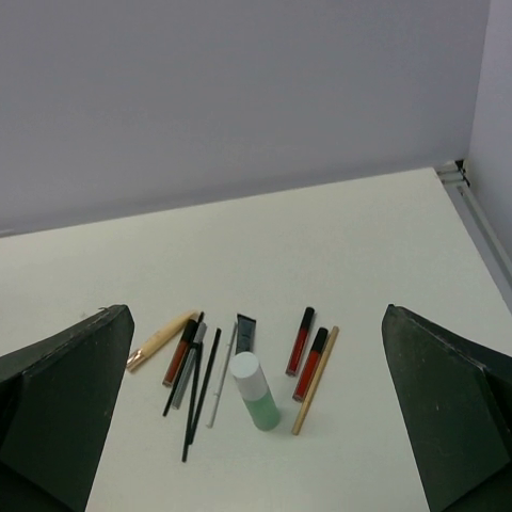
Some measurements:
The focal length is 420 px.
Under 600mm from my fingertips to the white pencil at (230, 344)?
yes

